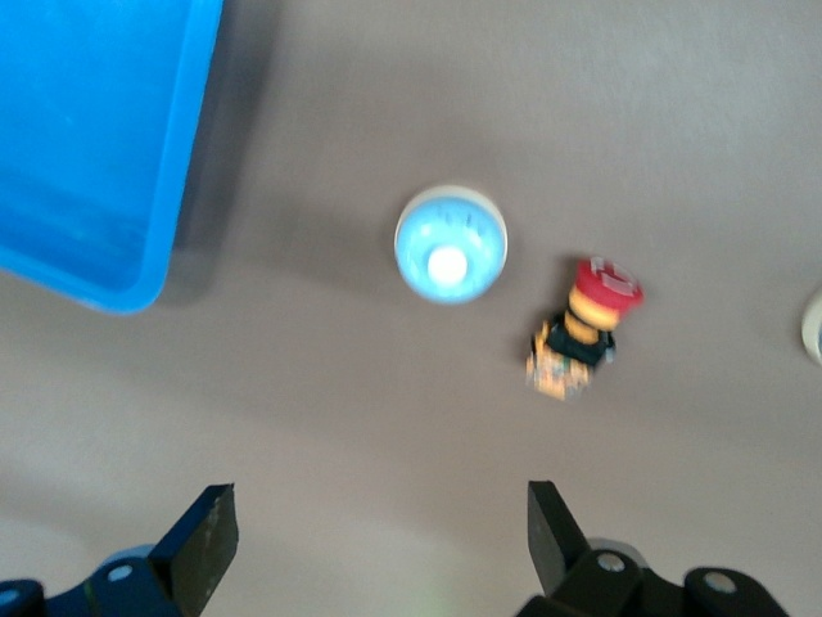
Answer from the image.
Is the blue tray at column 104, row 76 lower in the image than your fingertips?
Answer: no
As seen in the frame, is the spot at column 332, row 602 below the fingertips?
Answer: yes
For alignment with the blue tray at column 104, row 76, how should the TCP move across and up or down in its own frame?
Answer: 157mm to the left; 174mm up
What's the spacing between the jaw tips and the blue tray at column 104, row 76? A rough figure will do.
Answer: about 267mm
